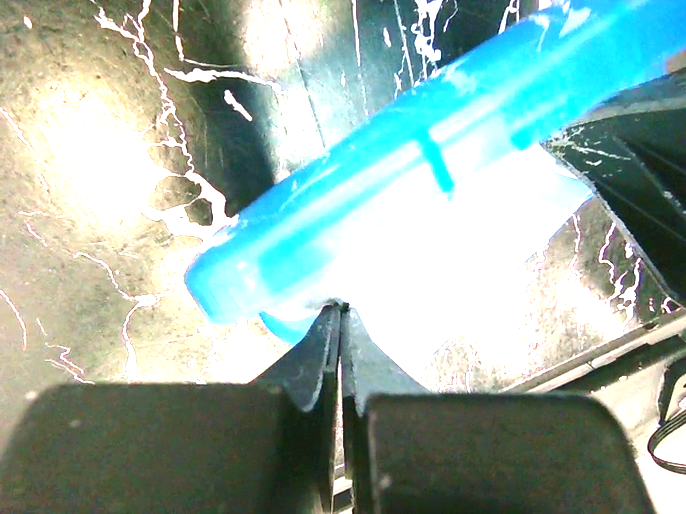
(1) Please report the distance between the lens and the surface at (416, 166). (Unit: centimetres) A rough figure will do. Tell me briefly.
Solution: Close to 11 cm.
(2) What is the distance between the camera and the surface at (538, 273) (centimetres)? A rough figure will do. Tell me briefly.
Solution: About 21 cm from the camera.
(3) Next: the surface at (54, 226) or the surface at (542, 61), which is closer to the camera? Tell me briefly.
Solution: Looks like the surface at (542, 61).
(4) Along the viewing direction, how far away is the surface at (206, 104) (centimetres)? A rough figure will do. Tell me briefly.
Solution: I'd estimate 13 cm.
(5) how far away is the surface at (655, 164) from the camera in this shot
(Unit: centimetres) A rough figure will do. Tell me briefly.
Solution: About 12 cm.
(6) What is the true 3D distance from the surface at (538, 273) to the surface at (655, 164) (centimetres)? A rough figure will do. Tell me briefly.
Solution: Around 10 cm, point to point.
